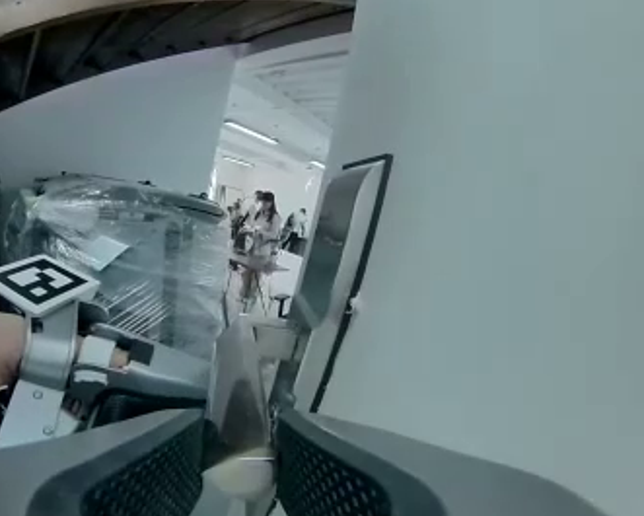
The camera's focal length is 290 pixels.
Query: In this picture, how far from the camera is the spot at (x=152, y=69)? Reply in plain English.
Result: Depth: 1632 millimeters.
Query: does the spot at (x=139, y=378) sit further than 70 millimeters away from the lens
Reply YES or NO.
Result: YES
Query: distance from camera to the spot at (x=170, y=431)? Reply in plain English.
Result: 76 millimeters from the camera.
